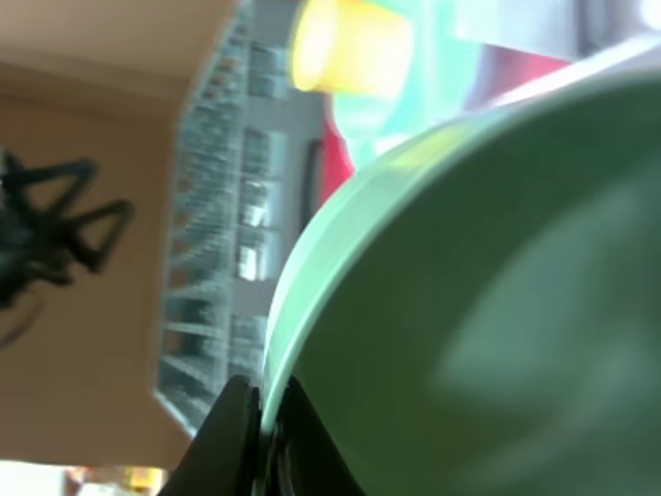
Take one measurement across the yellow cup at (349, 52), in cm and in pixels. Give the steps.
Actual size ≈ 6.4 cm
Edge pixels: (340, 92), (363, 1)
Size in the image = √((363 - 340)² + (92 - 1)²) = 94 px
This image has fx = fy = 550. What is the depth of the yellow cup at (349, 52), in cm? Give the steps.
Depth = focal length · actual size / size in the image = 550 · 6.4 / 94 = 37.4 cm
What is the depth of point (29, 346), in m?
1.015
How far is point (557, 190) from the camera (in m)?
0.119
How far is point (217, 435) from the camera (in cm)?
7.0
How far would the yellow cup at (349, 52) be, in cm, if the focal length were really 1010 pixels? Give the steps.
Depth = focal length · actual size / size in the image = 1010 · 6.4 / 94 = 68.8 cm
